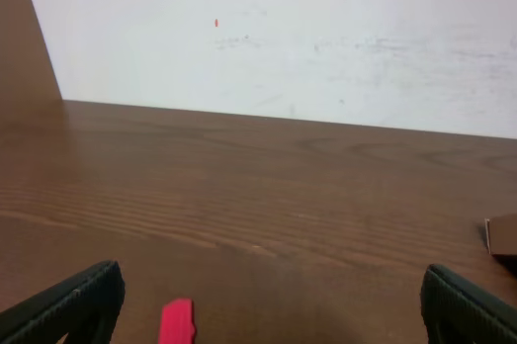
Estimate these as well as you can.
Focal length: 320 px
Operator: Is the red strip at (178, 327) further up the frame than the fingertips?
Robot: no
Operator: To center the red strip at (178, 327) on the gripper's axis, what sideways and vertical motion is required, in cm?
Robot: 7.0 centimeters to the left / 14.9 centimeters down
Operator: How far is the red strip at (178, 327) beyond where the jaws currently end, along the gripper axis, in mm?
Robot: approx. 97 millimeters
